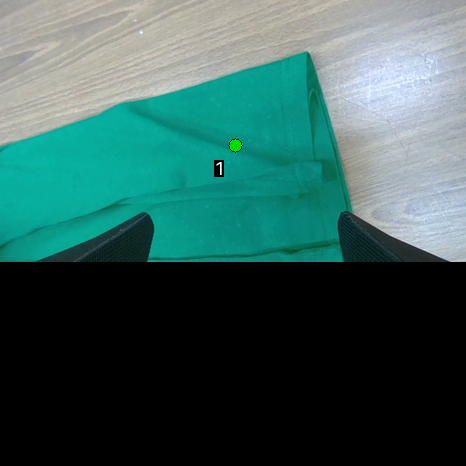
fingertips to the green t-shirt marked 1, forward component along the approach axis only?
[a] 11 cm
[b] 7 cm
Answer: [a]
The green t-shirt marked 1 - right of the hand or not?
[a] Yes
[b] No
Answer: [b]
